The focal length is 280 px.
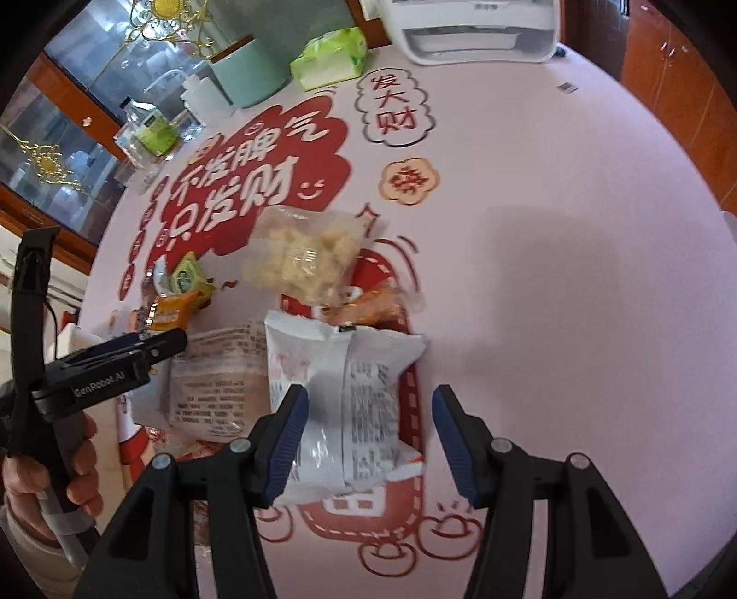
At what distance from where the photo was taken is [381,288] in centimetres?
18.5

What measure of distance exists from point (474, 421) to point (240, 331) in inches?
5.69

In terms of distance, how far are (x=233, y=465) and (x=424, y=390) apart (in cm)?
11.8

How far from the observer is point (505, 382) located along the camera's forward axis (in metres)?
0.148

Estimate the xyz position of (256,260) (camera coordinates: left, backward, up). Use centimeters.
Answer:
(8.3, -19.2, 4.1)

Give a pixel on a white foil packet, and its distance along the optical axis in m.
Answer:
[346,397], 0.127 m

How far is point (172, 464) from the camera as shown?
62 mm

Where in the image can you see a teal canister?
[246,75]

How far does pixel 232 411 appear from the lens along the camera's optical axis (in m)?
0.144

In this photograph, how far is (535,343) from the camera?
0.490 feet

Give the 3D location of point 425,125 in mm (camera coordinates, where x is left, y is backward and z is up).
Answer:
(-55, -227, 189)

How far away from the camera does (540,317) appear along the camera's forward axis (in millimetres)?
152

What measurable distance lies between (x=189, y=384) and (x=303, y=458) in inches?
3.90

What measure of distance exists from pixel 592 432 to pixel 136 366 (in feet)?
0.884

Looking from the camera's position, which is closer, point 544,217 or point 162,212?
point 544,217

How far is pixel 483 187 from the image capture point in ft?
0.622

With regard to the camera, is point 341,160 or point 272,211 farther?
point 341,160

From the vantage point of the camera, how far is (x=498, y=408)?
14.5cm

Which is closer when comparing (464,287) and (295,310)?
(464,287)
